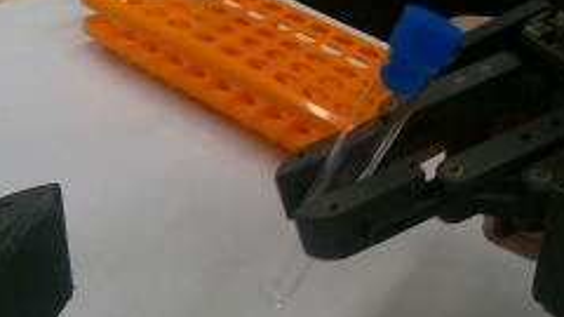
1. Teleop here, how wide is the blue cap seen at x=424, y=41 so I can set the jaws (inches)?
0.6in
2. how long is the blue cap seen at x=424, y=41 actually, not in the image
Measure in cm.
2.2cm
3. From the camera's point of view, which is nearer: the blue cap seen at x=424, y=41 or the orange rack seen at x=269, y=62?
the blue cap
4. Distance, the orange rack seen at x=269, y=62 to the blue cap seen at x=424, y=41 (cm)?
22.2cm
